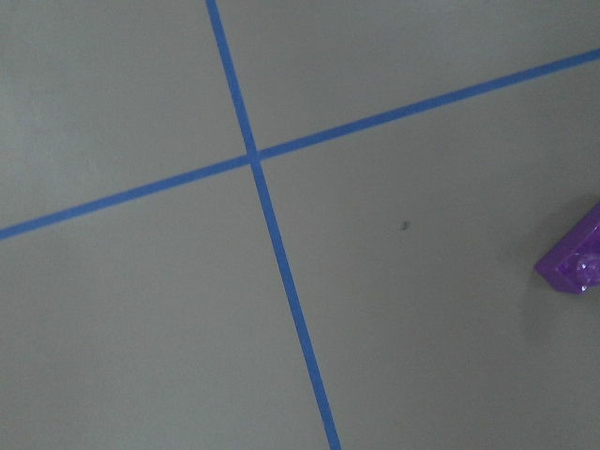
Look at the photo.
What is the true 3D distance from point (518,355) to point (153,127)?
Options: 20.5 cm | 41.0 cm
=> 41.0 cm
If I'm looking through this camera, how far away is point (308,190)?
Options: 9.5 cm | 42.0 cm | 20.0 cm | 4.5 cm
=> 42.0 cm
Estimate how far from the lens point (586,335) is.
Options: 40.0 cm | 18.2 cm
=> 40.0 cm
